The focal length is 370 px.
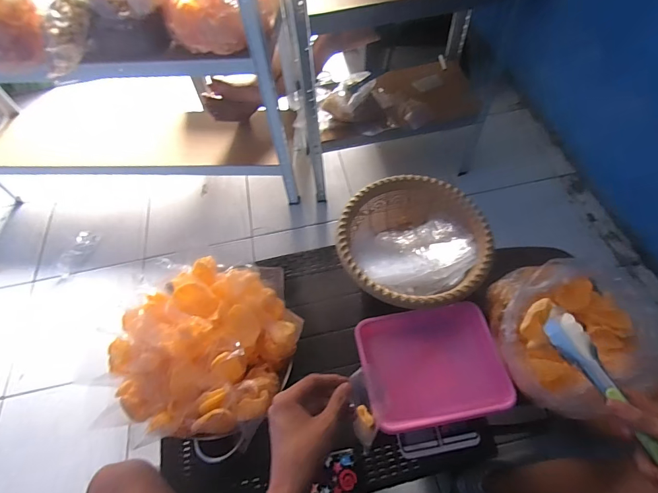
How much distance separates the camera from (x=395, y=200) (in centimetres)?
78.6

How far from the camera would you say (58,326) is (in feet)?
4.341

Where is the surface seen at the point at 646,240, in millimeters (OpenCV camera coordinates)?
(1044, -20, 1234)

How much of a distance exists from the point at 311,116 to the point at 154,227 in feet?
2.605

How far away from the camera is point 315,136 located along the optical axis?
122.0cm

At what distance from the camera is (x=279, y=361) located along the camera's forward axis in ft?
2.095

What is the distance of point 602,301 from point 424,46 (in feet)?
3.839

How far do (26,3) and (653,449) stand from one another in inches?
57.18

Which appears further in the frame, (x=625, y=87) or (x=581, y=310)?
(x=625, y=87)

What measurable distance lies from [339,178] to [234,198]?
17.62 inches

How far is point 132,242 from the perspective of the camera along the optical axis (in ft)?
4.755

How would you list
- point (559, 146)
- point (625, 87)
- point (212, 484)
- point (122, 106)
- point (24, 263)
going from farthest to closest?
point (122, 106) > point (559, 146) > point (24, 263) > point (625, 87) > point (212, 484)

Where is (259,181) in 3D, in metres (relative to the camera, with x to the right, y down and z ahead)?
(-0.295, -0.277, 1.566)

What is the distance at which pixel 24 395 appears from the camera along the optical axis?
46.80 inches

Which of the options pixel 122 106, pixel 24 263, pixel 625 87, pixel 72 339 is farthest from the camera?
pixel 122 106

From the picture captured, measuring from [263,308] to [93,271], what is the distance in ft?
3.627

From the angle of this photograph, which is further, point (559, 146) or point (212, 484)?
point (559, 146)

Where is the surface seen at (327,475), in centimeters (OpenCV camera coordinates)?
(-0.3, 36.3, 60.0)

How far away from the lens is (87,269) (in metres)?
1.402

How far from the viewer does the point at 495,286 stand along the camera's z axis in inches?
27.58

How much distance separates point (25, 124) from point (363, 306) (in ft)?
5.684

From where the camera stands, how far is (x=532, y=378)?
1.818 ft

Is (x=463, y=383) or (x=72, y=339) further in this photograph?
(x=72, y=339)
